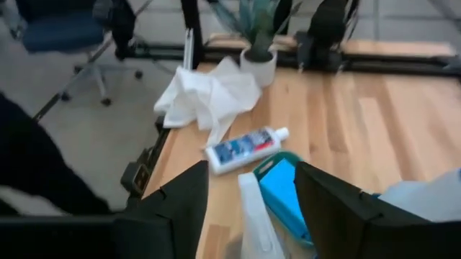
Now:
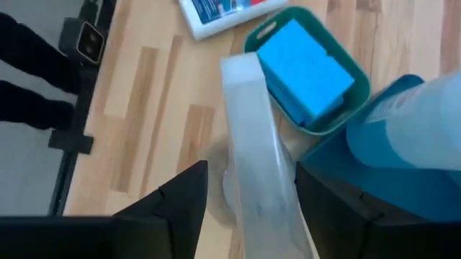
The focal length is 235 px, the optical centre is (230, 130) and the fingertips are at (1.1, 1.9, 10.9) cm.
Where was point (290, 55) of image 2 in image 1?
[284, 182]
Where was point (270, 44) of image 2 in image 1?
[269, 176]
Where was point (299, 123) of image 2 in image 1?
[300, 235]
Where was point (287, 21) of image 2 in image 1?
[280, 160]
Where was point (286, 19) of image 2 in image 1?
[279, 159]
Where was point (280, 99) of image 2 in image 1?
[281, 216]
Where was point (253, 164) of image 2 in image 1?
[257, 222]
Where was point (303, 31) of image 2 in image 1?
[291, 166]
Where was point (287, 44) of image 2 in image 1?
[281, 175]
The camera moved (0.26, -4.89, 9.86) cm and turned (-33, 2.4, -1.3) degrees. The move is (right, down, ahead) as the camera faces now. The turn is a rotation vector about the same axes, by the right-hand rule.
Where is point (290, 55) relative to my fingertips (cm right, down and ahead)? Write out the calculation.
Same point in image 1: (284, 182)
Lens distortion: small
Corrected for the turn = (284, 182) rotated by (33, -2.4, 1.3) degrees = (276, 43)
Disparity in x = 276 - 290 = -14 px
Pixels from centre = 276 - 230 = 46 px
Depth = (focal length × move right - pixels from centre × move ahead) / disparity = (235 × 0.26 - 46 × 9.86) / (-14) = (61.1 - 453.56) / (-14) = -392.46 / (-14) = 28.0 cm
Right of the camera = (x - centre x) × depth / focal length = (290 - 230) × 28.0 / 235 = 7.1 cm
Down from the camera = (y - centre y) × depth / focal length = (55 - 130) × 28.0 / 235 = -8.9 cm
From the fingertips = (right, down, depth) - fingertips = (7.1, -8.9, 28.0) - (1.1, 1.9, 10.9) = (6.0, -10.8, 17.1) cm
Would the fingertips close on that exact spot? no
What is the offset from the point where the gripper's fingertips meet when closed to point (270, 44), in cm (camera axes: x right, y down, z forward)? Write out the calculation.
Same point in image 1: (269, 176)
Lens distortion: small
Corrected for the turn = (269, 176) rotated by (33, -2.4, 1.3) degrees = (261, 36)
Disparity in x = 261 - 270 = -9 px, too small to triangulate
Depth ≈ 27.6 cm
Right of the camera = (x - centre x) × depth / focal length = (270 - 230) × 27.6 / 235 = 4.7 cm
Down from the camera = (y - centre y) × depth / focal length = (44 - 130) × 27.6 / 235 = -10.1 cm
From the fingertips = (right, down, depth) - fingertips = (4.7, -10.1, 27.6) - (1.1, 1.9, 10.9) = (3.6, -12.0, 16.7) cm
Would the fingertips close on that exact spot? no
